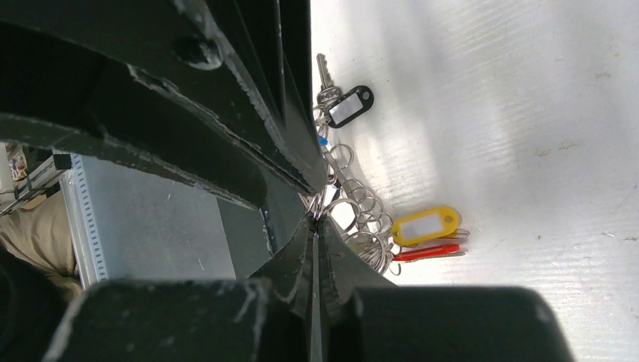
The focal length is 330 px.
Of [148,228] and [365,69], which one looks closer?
[365,69]

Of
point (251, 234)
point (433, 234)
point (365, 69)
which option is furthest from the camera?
point (251, 234)

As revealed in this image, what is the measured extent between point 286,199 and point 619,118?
10.06 inches

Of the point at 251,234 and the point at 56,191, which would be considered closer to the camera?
the point at 251,234

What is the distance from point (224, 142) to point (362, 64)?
0.602 feet

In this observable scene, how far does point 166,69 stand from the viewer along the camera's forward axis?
61 millimetres

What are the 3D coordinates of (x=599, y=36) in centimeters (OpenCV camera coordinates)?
(16.2, -8.5, 18.7)

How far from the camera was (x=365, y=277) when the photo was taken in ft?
0.262

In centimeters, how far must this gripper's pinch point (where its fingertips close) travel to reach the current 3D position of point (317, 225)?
2.1

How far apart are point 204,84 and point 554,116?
0.218m

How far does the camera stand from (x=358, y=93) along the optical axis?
270 mm

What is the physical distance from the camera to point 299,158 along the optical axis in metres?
0.109

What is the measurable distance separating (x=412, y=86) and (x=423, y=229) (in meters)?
0.109

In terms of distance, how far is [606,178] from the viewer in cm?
19.1

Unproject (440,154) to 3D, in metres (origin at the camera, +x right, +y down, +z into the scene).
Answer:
(0.089, -0.022, 0.241)

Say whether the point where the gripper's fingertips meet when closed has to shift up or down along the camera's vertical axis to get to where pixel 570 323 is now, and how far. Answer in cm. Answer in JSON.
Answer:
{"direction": "down", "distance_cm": 7.2}

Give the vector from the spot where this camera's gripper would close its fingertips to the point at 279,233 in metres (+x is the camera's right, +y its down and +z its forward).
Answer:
(-0.041, 0.033, 0.187)

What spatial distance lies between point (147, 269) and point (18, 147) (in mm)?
501

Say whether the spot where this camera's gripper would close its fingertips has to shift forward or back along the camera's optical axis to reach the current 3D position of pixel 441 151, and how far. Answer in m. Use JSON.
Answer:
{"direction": "forward", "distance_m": 0.090}

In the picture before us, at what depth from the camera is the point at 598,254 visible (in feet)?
0.645

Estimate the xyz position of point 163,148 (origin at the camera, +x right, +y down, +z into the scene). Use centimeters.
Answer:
(-4.6, -1.0, 9.4)

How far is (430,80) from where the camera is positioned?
0.786ft

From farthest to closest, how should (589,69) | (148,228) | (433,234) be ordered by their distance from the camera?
(148,228), (433,234), (589,69)

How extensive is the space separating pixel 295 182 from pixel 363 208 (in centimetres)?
16.3

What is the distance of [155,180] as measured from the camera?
1.479 ft

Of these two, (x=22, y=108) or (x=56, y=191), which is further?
(x=56, y=191)

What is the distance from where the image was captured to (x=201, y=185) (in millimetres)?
112
